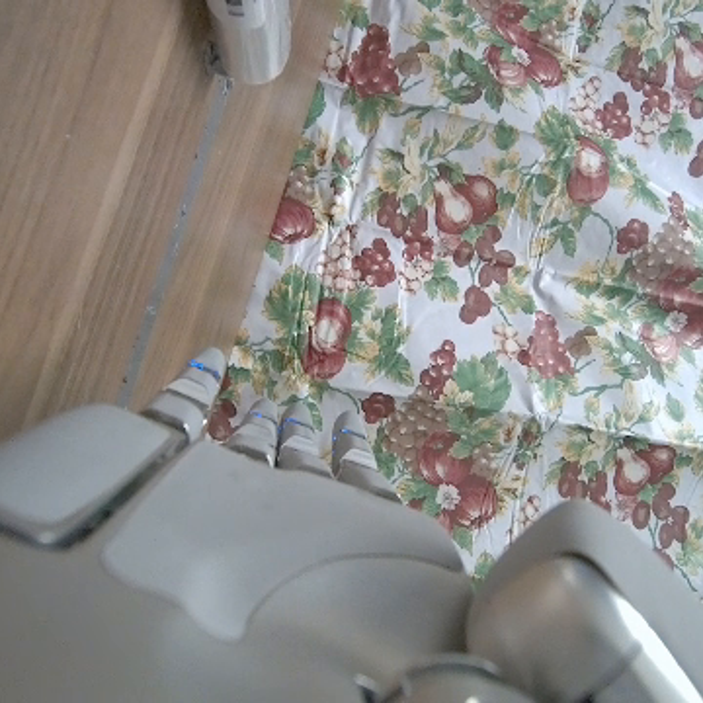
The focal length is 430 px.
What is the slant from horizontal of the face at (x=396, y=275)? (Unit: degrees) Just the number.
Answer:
88
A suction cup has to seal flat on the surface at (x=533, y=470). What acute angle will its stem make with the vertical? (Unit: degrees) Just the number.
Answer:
88
